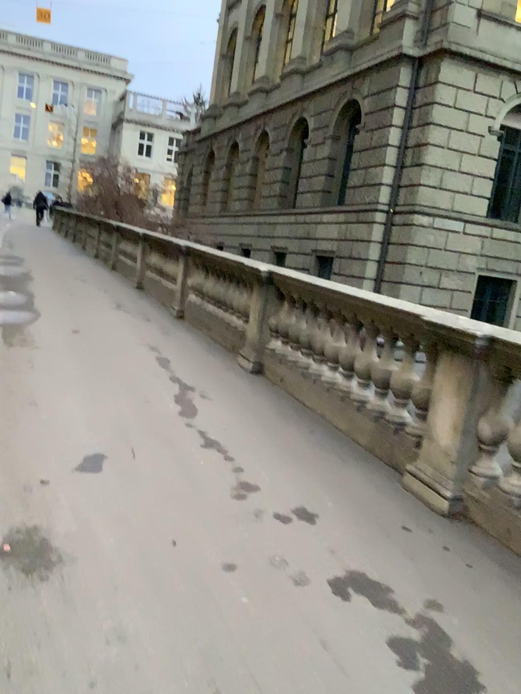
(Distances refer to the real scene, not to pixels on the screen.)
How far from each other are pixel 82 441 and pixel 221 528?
1288 mm

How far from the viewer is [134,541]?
2989 mm

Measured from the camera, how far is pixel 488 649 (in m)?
2.53

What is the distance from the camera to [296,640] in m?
2.42

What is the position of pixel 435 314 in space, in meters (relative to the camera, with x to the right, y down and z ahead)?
(1.02, -0.19, 3.89)

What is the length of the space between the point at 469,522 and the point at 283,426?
171 cm

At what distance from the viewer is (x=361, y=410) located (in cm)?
482

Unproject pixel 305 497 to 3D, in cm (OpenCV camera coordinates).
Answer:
(25, 85, 373)

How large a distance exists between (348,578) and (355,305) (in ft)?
8.01

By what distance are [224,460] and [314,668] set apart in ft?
6.33

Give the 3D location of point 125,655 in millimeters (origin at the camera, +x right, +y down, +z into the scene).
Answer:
(-454, 1039, 2208)

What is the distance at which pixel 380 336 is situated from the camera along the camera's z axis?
479 cm

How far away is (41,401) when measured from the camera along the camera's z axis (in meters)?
4.69

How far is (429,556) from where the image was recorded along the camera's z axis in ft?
10.5

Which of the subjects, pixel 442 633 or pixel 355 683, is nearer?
pixel 355 683

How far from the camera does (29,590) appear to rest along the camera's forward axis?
2493 millimetres

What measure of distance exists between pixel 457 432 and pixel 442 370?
0.37m

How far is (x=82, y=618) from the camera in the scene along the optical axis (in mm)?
2372

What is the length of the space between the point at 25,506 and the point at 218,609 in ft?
3.82
